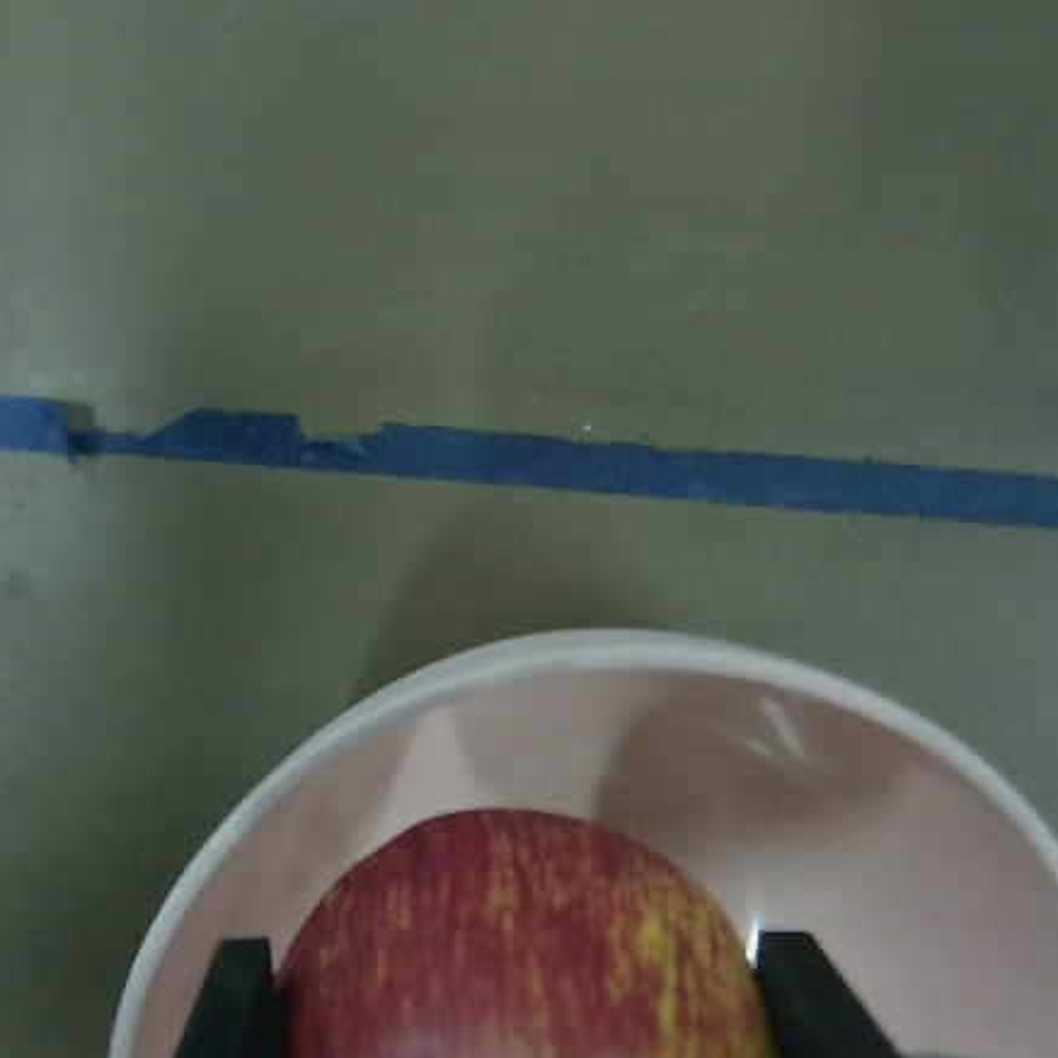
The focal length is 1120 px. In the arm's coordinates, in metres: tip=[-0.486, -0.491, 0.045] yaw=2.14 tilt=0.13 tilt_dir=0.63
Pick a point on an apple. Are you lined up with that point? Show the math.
Apple: at (516, 986)
Spot straight below the gripper: (487, 832)
Offset right in the image ~ -0.001 m
Offset up in the image ~ 0.019 m, after correcting for the viewing angle (in raw pixels, the point is below the landing spot)
Image right, in the arm's axes = (cos(yaw), sin(yaw)) = (cos(2.14), sin(2.14)) = (-0.539, 0.842)
Image up, in the arm's axes = (-sin(yaw), cos(yaw)) = (-0.842, -0.539)
Move = offset right * image right + offset up * image up = -0.001 * (-0.539, 0.842) + 0.019 * (-0.842, -0.539) = (-0.015, -0.011) m
Target = tip + move = (-0.486, -0.491) + (-0.015, -0.011) = (-0.501, -0.502) m
Length of the move = sqrt((-0.015)**2 + (-0.011)**2) = 0.019 m
Lined up (within 0.02 m)? 0.019 < 0.02, so yes
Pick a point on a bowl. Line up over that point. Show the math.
Bowl: at (834, 817)
Spot straight below the gripper: (487, 832)
Offset right in the image ~ 0.065 m
Offset up in the image ~ 0.003 m
Image right, in the arm's axes = (cos(yaw), sin(yaw)) = (cos(2.14), sin(2.14)) = (-0.539, 0.842)
Image up, in the arm's axes = (-sin(yaw), cos(yaw)) = (-0.842, -0.539)
Move = offset right * image right + offset up * image up = 0.065 * (-0.539, 0.842) + 0.003 * (-0.842, -0.539) = (-0.038, 0.053) m
Target = tip + move = (-0.486, -0.491) + (-0.038, 0.053) = (-0.524, -0.438) m
Length of the move = sqrt((-0.038)**2 + 0.053**2) = 0.065 m
Lined up to begin with (within 0.02 m)? 0.065 >= 0.02, so no
